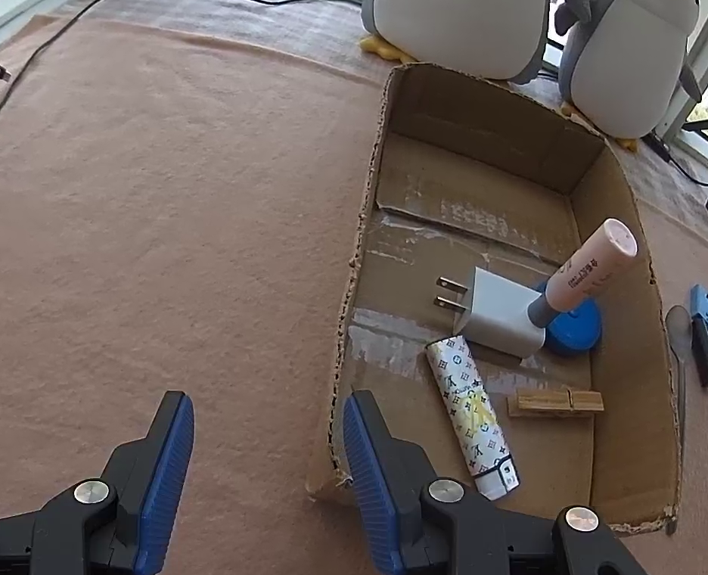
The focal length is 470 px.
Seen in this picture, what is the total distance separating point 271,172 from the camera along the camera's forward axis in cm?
28.3

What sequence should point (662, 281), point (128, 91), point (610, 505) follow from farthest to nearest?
point (662, 281), point (128, 91), point (610, 505)

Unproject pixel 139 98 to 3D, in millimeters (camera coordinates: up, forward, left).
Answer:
(142, 298, 154)

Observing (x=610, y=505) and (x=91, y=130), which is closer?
(x=610, y=505)

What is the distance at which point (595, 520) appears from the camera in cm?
7.2

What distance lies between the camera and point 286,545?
175 mm

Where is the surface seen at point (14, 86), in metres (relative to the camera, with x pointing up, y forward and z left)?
(0.170, 0.282, 0.272)

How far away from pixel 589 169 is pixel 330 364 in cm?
24.3

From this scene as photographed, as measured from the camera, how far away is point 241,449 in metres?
0.19

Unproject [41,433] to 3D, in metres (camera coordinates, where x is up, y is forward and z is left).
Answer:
(-0.068, 0.169, 0.139)

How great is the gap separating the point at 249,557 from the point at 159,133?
0.862ft

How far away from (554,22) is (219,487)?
476mm

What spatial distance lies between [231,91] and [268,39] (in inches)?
3.89

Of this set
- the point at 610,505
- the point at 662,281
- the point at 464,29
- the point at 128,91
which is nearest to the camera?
the point at 610,505

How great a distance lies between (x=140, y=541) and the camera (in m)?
0.07

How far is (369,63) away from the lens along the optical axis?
0.39m

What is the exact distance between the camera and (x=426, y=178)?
301mm

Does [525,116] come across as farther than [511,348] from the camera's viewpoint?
Yes

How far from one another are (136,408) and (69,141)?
19.7 cm

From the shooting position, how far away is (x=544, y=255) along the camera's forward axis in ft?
0.96

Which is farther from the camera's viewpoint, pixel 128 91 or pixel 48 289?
pixel 128 91

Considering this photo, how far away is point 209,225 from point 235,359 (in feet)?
0.27

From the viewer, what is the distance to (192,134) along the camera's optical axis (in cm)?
28.7
